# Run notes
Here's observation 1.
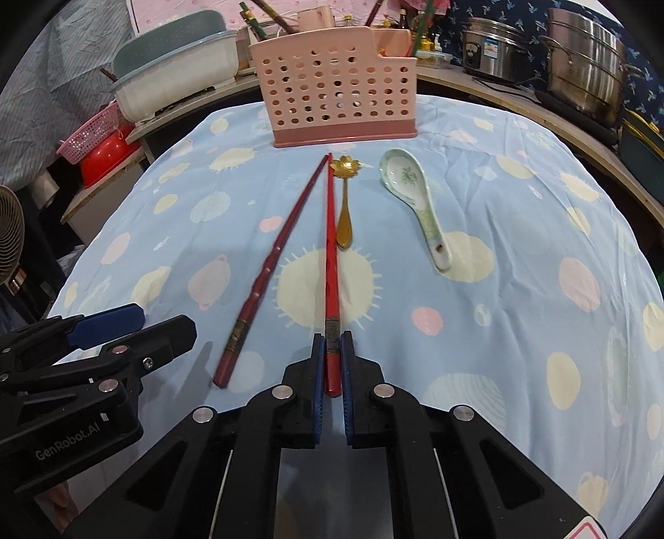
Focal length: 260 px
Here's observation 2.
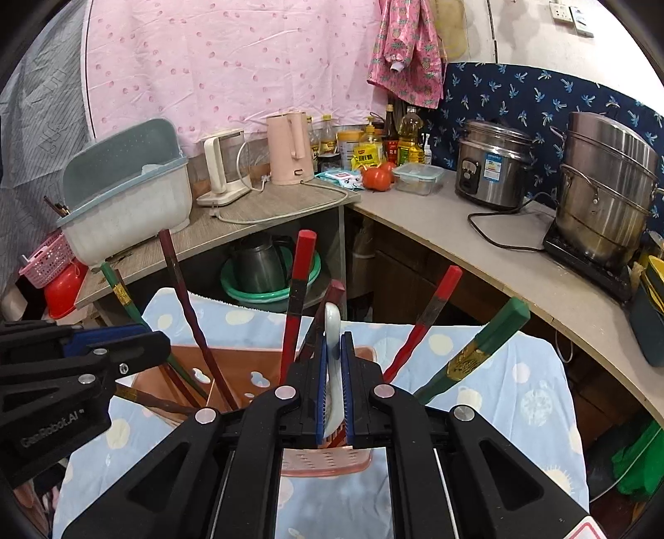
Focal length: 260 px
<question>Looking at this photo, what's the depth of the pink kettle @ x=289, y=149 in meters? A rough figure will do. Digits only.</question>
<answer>0.73</answer>
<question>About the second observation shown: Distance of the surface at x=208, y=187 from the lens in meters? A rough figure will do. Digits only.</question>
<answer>0.76</answer>
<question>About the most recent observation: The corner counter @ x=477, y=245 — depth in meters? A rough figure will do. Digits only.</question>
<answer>0.50</answer>
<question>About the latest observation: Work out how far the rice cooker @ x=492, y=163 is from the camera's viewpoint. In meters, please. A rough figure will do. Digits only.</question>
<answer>0.57</answer>
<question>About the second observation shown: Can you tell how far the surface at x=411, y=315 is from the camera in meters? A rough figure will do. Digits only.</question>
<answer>0.86</answer>
